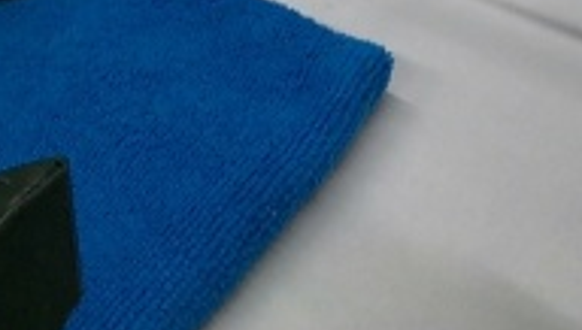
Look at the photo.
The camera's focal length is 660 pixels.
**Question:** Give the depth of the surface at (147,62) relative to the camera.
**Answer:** About 18.9 cm.

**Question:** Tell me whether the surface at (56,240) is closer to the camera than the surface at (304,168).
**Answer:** yep

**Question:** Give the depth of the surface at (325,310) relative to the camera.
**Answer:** 14.9 cm or so.

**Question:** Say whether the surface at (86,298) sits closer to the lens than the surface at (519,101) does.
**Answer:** yep

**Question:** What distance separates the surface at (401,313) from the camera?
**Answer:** The camera is 14.4 cm from the surface at (401,313).

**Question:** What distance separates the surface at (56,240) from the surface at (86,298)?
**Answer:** approx 6.1 cm

